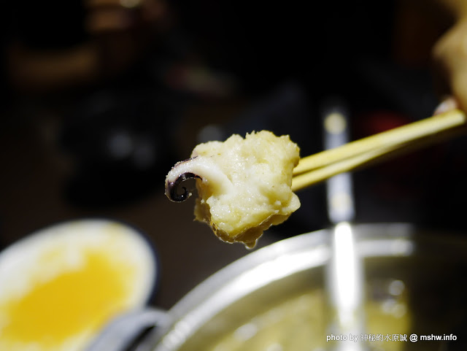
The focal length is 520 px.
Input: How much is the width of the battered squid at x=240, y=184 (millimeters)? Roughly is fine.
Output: About 41mm.
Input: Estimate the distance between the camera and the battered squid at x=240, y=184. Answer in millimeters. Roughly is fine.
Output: About 190mm.
